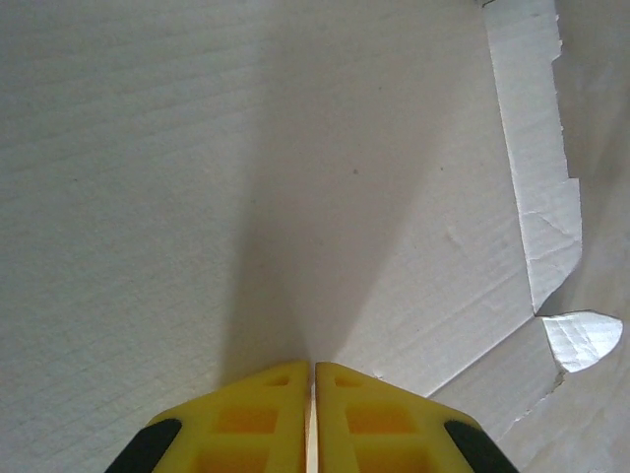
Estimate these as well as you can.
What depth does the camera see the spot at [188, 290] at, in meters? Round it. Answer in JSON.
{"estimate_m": 0.08}

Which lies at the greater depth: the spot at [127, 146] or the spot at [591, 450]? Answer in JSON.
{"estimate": "spot at [591, 450]"}

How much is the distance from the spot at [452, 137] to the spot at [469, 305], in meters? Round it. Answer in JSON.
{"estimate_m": 0.05}

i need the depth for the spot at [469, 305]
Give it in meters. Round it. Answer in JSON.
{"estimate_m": 0.12}

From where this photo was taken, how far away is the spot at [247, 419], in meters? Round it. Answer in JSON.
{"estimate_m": 0.07}

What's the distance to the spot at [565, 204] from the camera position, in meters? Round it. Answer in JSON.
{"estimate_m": 0.14}

